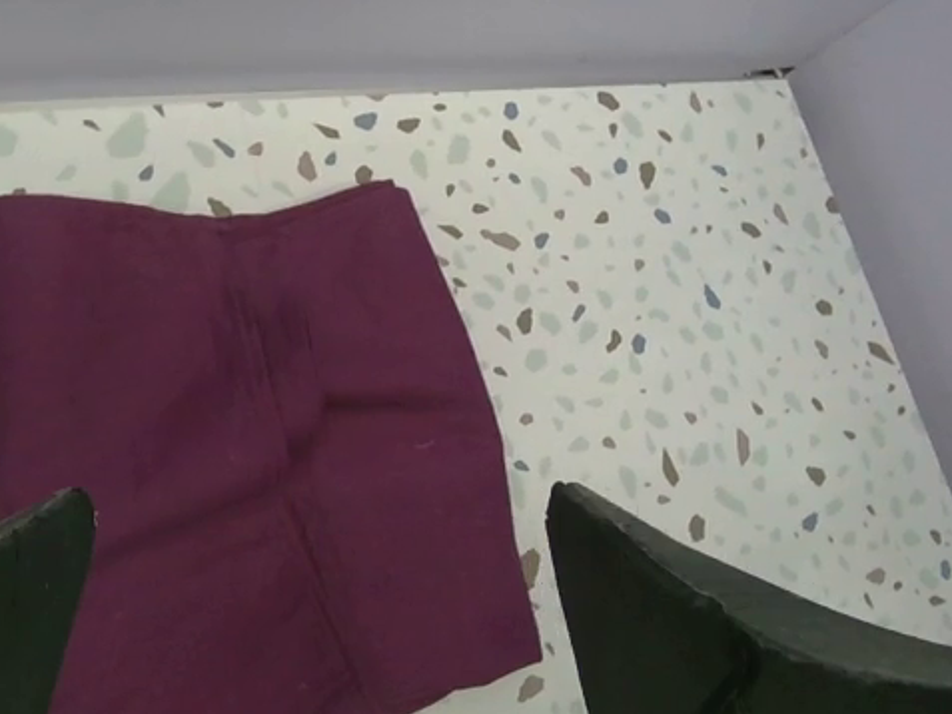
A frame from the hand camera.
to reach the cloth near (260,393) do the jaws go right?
no
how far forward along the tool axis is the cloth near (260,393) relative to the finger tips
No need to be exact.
Something like 20 centimetres.
